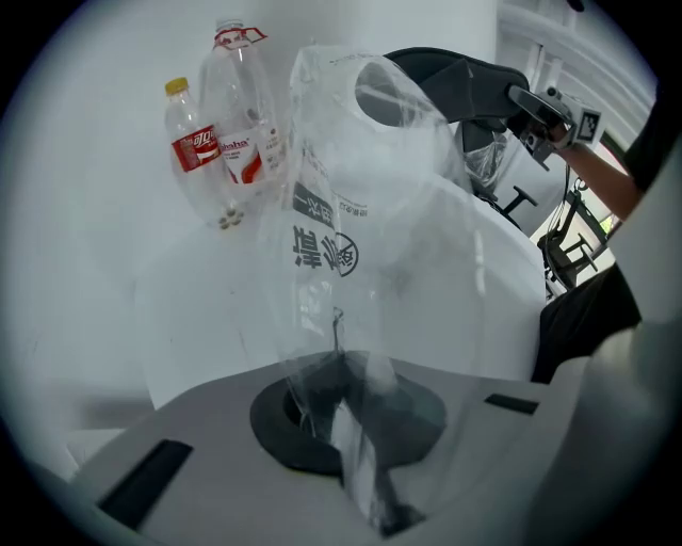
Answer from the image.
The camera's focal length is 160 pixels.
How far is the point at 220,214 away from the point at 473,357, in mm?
Around 451 millimetres, point to point.
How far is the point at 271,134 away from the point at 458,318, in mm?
Around 362 millimetres, point to point.
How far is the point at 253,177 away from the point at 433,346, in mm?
Around 340 millimetres, point to point.
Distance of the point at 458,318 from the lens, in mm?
Maybe 182 millimetres.
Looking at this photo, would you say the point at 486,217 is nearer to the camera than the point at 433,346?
No
